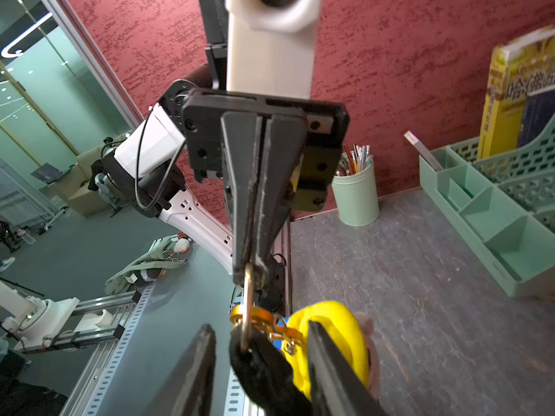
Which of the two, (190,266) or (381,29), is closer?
(381,29)

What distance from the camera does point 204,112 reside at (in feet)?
0.421

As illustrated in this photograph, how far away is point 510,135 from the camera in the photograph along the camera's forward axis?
21.47 inches

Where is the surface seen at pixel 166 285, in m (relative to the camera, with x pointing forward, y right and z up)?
(0.729, -0.360, -0.234)

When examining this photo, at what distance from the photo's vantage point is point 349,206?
0.618m

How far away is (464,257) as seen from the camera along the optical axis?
0.503m

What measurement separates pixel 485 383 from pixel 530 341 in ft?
0.308

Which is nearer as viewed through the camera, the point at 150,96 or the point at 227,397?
the point at 227,397

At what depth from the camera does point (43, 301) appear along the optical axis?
74.2 cm

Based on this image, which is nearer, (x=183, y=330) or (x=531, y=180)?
(x=531, y=180)

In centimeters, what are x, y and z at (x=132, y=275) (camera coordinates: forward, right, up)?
(72.1, -47.2, -20.4)

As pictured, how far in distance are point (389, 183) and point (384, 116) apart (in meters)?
0.198

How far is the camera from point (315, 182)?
169 millimetres

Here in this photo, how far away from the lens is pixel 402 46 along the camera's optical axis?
1.729 ft

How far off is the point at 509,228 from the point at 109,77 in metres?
0.899

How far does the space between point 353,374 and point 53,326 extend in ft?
3.423

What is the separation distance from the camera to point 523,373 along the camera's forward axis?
1.192 ft

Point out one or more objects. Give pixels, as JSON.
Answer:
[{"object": "orange clip", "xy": [254, 312]}]
